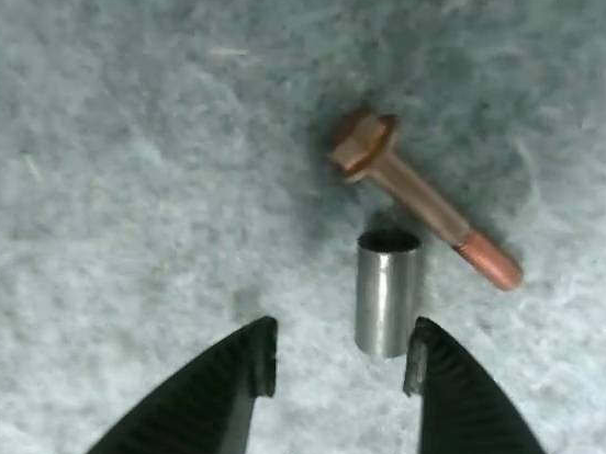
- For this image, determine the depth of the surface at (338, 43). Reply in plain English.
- The surface at (338, 43) sits about 4.9 in away.
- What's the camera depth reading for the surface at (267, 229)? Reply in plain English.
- I'd say 5.4 in.
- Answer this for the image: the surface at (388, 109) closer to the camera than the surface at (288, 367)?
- yes
